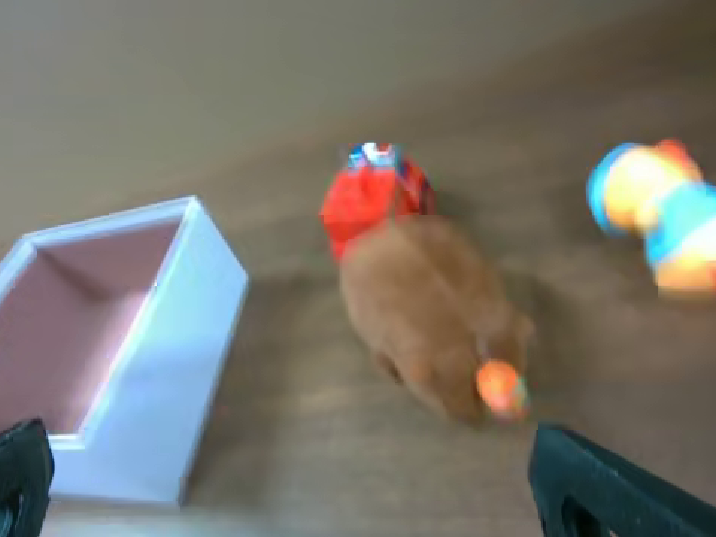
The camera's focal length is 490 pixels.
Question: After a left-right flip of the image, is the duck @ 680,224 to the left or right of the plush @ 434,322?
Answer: left

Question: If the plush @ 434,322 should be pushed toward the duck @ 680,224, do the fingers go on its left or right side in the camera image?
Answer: left

